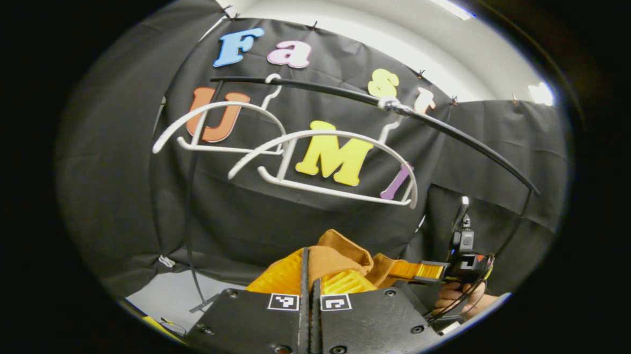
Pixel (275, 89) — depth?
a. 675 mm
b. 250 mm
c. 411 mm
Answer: a
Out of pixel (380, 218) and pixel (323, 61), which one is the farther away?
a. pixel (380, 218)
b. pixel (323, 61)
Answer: a
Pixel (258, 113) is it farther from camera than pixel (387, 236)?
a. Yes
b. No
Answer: b
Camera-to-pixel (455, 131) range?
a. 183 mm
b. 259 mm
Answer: a
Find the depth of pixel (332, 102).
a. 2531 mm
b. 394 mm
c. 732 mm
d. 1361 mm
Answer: c
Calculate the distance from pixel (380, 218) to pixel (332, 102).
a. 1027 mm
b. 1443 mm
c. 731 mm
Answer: c
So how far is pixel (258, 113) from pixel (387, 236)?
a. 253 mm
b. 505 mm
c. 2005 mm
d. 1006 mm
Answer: d
